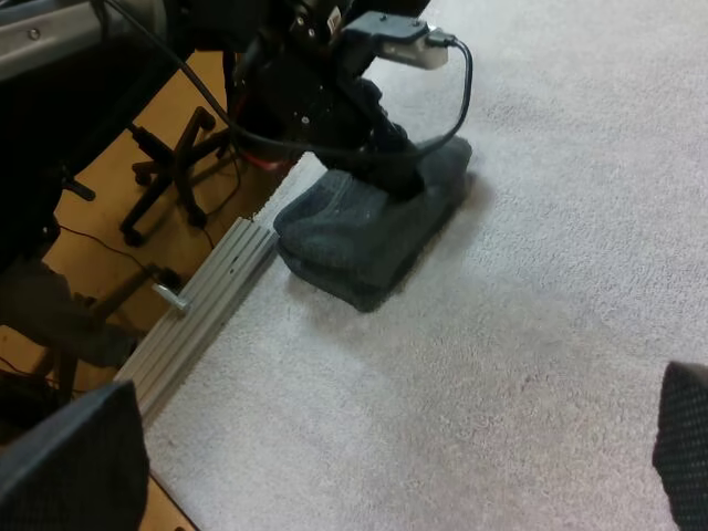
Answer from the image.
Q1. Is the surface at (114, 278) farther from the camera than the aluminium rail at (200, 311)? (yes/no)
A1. yes

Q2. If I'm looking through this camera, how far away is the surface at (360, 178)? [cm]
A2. I'd say 54.0 centimetres.

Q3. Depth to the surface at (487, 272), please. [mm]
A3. Looks like 534 millimetres.

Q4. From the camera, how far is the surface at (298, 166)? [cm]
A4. 75.7 centimetres, roughly.

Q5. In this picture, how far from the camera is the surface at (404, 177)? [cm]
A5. 53.9 centimetres from the camera.

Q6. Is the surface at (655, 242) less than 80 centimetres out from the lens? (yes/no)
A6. yes

